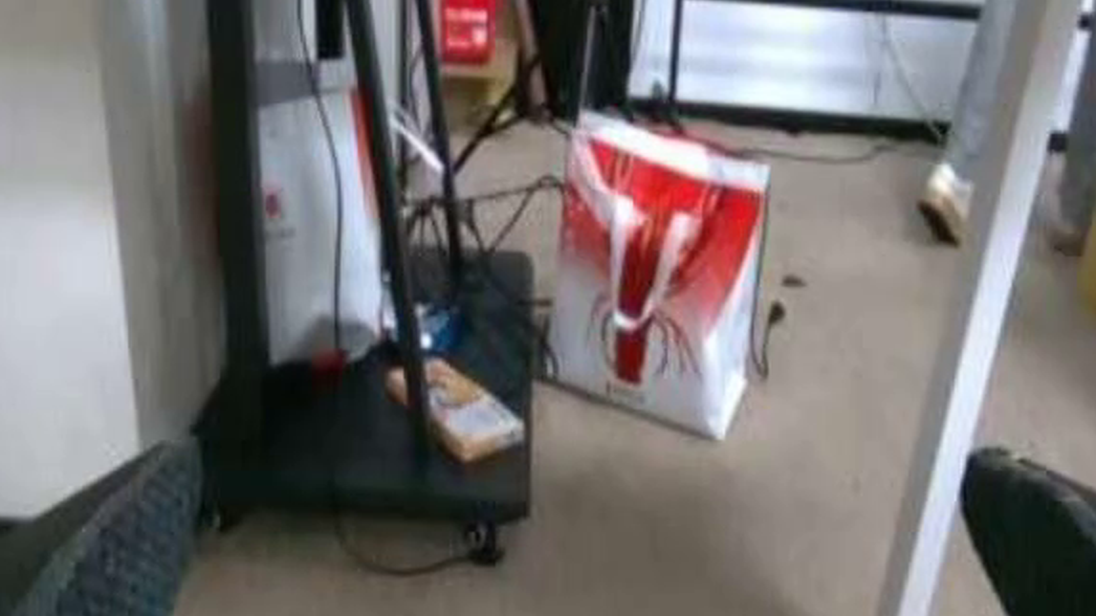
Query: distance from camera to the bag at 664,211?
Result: 130.5 cm
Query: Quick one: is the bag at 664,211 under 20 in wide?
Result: Yep
